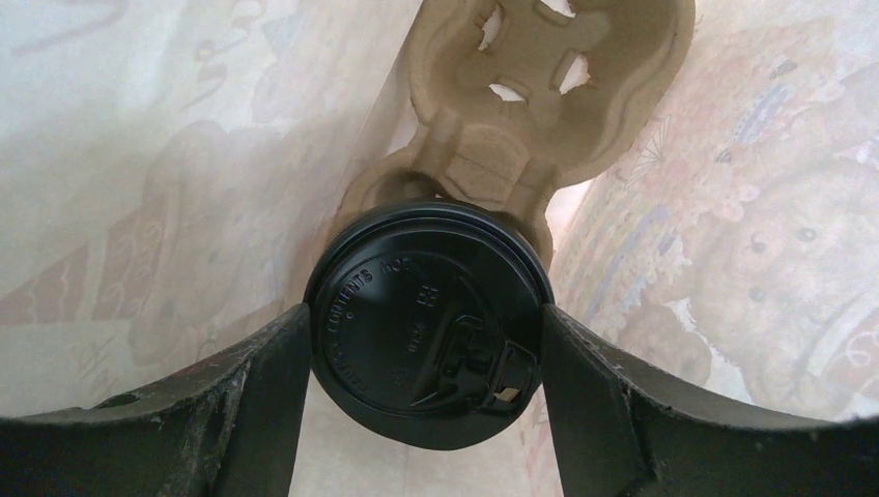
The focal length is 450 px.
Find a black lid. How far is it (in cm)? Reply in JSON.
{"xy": [428, 292], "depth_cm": 13.9}
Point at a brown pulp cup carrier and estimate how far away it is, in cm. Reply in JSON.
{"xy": [495, 150], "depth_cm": 18.9}
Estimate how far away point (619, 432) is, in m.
0.084
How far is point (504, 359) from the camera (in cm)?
14.1
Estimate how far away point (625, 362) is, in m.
0.095
